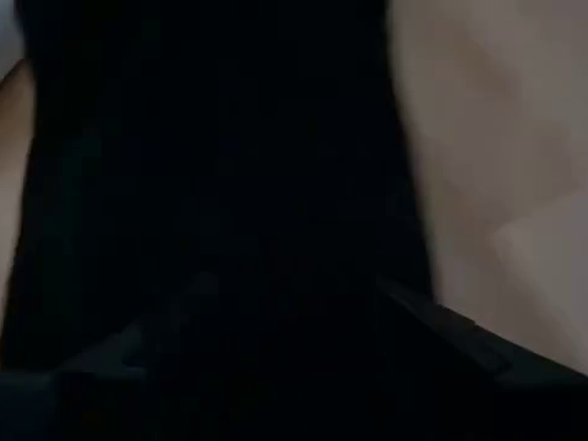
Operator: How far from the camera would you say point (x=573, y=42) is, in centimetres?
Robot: ~18.7 cm
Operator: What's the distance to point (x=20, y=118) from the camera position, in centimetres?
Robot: ~23.8 cm
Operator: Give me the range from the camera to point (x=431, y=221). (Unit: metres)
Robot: ~0.181 m
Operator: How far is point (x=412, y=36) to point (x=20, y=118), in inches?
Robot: ~9.3 in
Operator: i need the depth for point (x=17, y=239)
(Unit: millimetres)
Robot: ~206 mm
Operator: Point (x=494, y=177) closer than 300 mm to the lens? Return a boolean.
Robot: True
